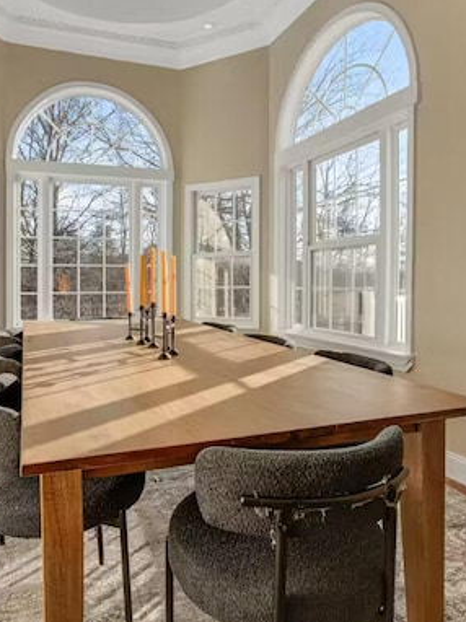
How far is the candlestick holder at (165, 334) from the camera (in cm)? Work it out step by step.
Edges: (165, 314), (165, 360)
Real size ≈ 19.7 cm
Size in the image = 360 - 314 = 46 px
Focal length ≈ 500 px
Distance = focal length * real size / size in the image = 500 * 19.7 / 46 = 214.1 cm
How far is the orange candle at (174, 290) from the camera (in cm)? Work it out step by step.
Edges: (173, 255), (174, 317)
Real size ≈ 27.5 cm
Size in the image = sqrt((174 - 173)^2 + (317 - 255)^2) = 62 px
Distance = focal length * real size / size in the image = 500 * 27.5 / 62 = 221.8 cm
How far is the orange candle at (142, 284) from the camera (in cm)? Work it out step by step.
Edges: (143, 253), (143, 309)
Real size ≈ 25.7 cm
Size in the image = 309 - 253 = 56 px
Distance = focal length * real size / size in the image = 500 * 25.7 / 56 = 229.5 cm
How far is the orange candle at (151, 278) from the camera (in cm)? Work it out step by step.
Edges: (152, 246), (152, 304)
Real size ≈ 27.1 cm
Size in the image = 304 - 246 = 58 px
Distance = focal length * real size / size in the image = 500 * 27.1 / 58 = 233.6 cm
